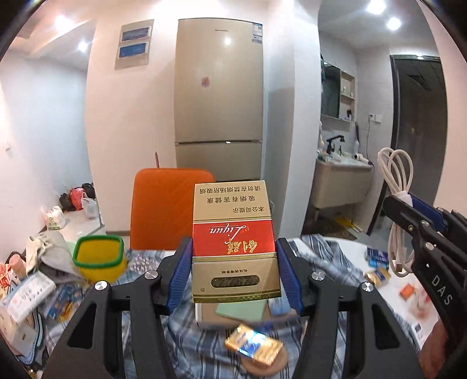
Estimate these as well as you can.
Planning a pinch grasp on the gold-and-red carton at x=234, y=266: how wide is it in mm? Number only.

54

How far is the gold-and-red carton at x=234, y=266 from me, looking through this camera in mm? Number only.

105

